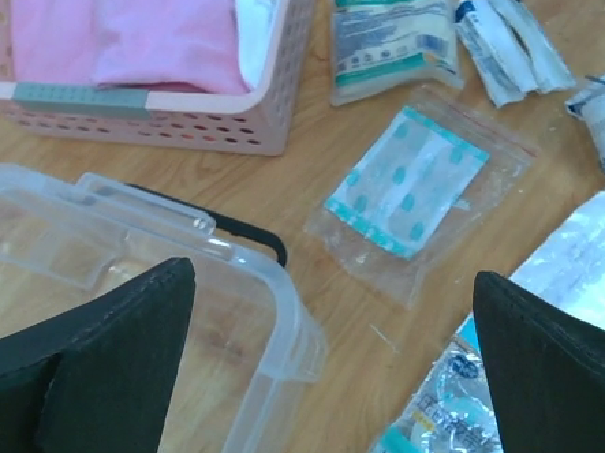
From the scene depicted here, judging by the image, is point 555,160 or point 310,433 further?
point 555,160

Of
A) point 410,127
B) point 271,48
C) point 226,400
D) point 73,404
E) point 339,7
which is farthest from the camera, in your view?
point 339,7

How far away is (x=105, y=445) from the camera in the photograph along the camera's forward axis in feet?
0.325

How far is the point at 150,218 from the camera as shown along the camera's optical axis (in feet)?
0.719

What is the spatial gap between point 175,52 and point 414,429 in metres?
0.235

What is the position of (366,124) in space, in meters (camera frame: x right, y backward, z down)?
(0.043, -0.352, -0.068)

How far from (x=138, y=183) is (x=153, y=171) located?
0.013m

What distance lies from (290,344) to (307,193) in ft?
0.532

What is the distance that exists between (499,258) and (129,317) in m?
0.252

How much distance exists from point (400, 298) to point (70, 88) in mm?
219

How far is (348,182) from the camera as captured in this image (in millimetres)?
338

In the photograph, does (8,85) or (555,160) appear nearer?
(8,85)

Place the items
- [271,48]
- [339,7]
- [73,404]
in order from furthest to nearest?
1. [339,7]
2. [271,48]
3. [73,404]

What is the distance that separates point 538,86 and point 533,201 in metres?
0.077

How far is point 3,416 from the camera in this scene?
0.225 ft

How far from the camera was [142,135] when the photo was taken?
0.354 meters

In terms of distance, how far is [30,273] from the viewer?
0.356 meters

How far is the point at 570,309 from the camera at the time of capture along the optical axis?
0.282 m

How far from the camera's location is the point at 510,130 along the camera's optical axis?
333 mm

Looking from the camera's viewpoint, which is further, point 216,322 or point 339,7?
point 339,7

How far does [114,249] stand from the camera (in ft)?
1.156

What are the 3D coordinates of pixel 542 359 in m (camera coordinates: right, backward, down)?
(0.045, -0.097, 0.025)

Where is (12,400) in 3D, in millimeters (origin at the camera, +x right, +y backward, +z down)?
(-37, -70, 22)
